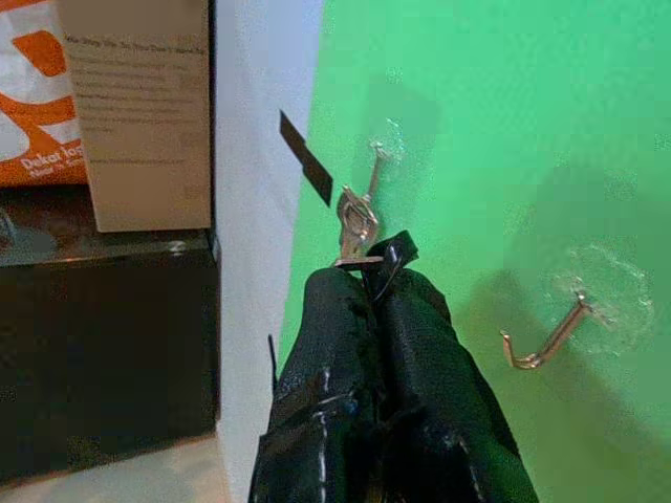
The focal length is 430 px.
Please give distance of point (455,153) from the keys @ (356,222). No need to be exact.
It comes to 57 mm.
Compute the norm of the vector from point (184,227) to the empty hook @ (564,329). No need to be exact.
It comes to 577 mm.
How much farther than the empty hook @ (564,329) is point (184,227) from the camera? No need to be exact.
Depth difference is 502 mm.
How far is the keys @ (356,222) from where the picture was taken? No need to be exact.
The camera is 186 mm from the keys @ (356,222).
Depth to point (560,69), please. No need to be exact.
That's 105 mm.
What's the camera depth reading for point (11,249)? No need to be exact.
The depth is 545 mm.
